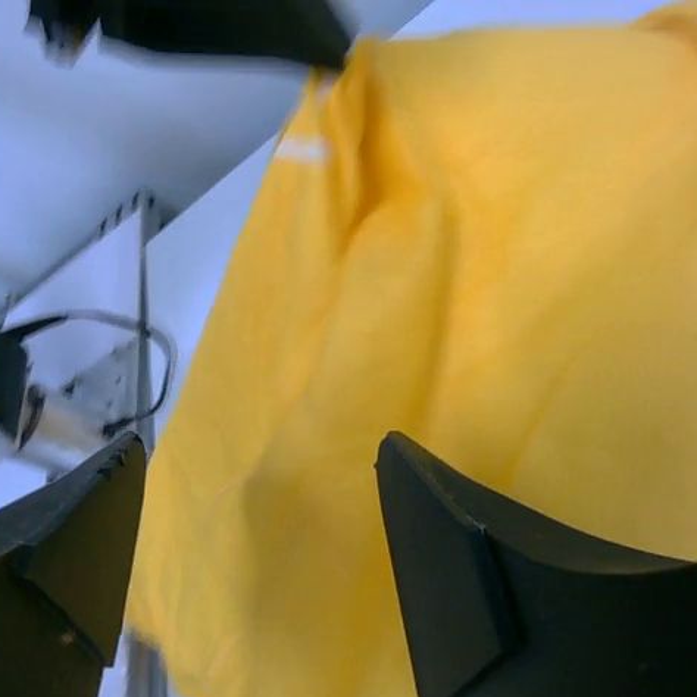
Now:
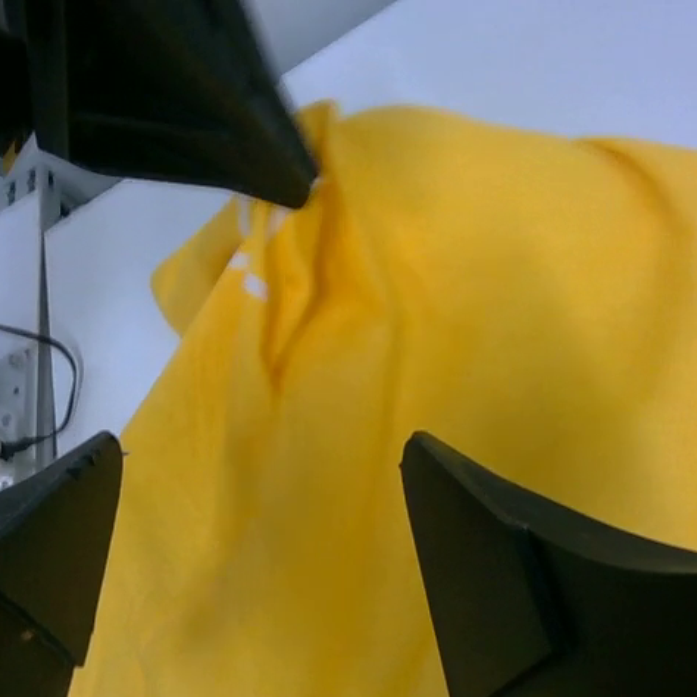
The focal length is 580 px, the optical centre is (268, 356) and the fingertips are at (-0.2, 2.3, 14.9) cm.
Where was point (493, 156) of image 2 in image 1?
[551, 40]
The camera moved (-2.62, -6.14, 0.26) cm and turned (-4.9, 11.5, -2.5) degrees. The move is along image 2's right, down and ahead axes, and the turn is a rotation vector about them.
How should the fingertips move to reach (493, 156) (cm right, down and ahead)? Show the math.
Same point in image 1: (551, 40)
Lens distortion: small
Corrected for the turn = (551, 40) rotated by (4.9, -11.5, 2.5) degrees = (442, 10)
Shift in y = 10 - 156 = -146 px
Pixels from centre = 10 - 356 = -346 px
Depth = (focal length * move down - pixels from centre * move ahead) / shift = (580 * (-6.14) - (-346) * 0.26) / (-146) = (-3561.2 - (-89.96)) / (-146) = -3471.24 / (-146) = 23.8 cm
Right of the camera = (x - centre x) * depth / focal length = (493 - 268) * 23.8 / 580 = 9.2 cm
Down from the camera = (y - centre y) * depth / focal length = (156 - 356) * 23.8 / 580 = -8.2 cm
Offset = (right, down, depth) - fingertips = (9.2, -8.2, 23.8) - (-0.2, 2.3, 14.9) = (9.4, -10.5, 8.9) cm
Between the fingers? no
